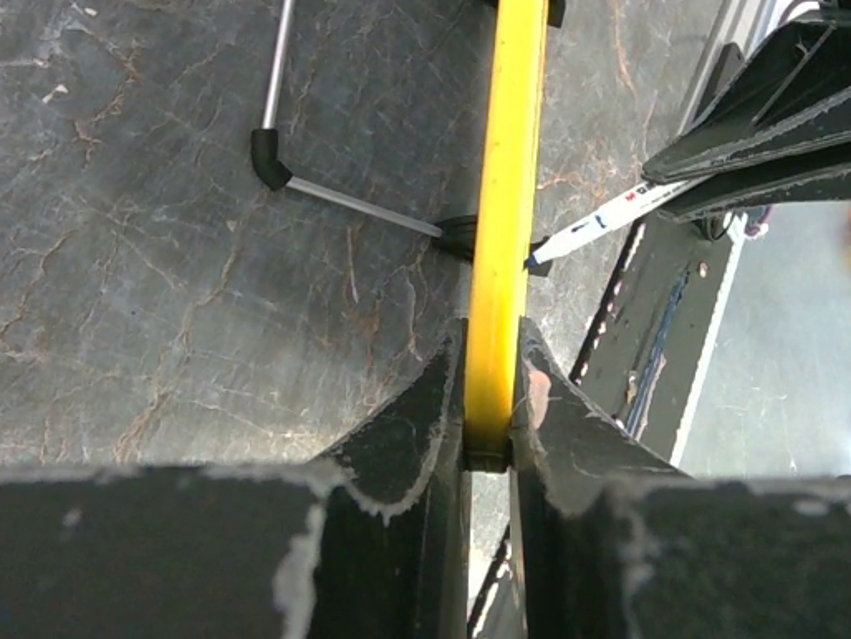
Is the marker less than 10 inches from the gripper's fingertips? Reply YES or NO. YES
